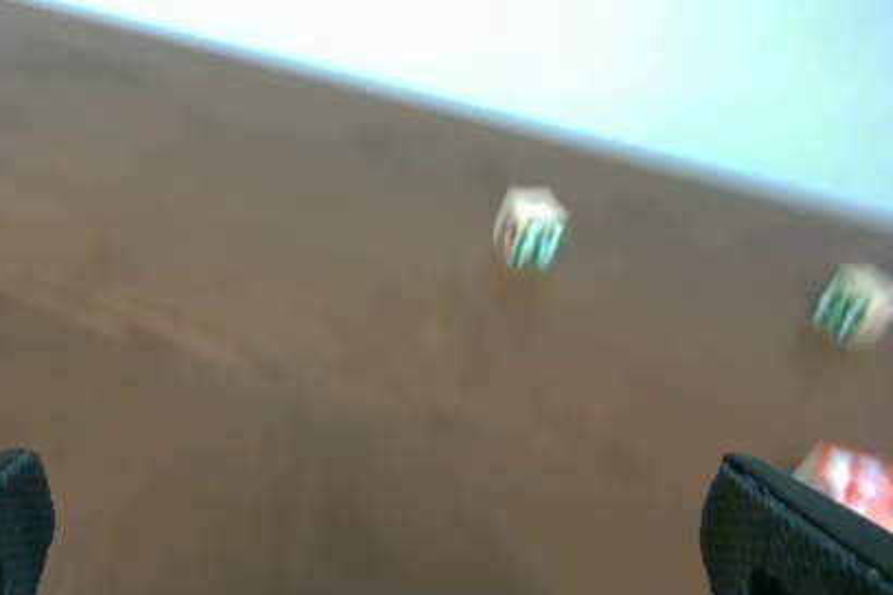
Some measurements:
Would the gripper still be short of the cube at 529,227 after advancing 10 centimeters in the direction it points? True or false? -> True.
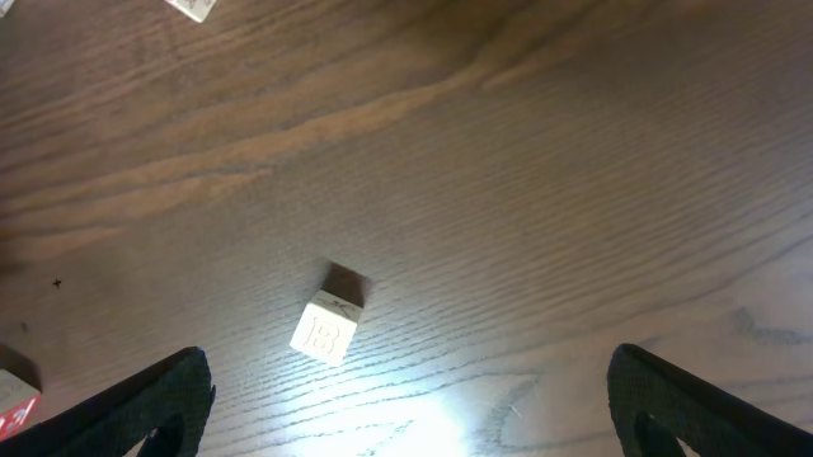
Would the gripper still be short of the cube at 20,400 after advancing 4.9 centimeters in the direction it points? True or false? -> True.
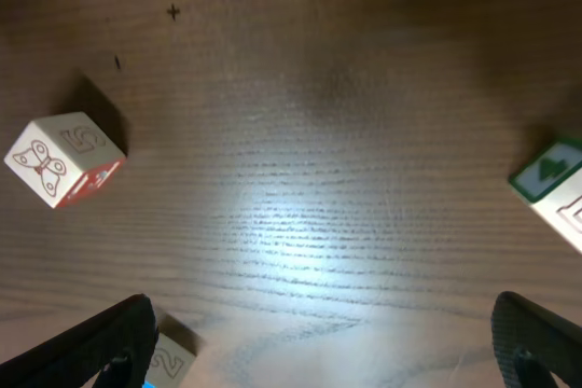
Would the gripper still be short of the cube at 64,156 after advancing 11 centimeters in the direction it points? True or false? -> False.
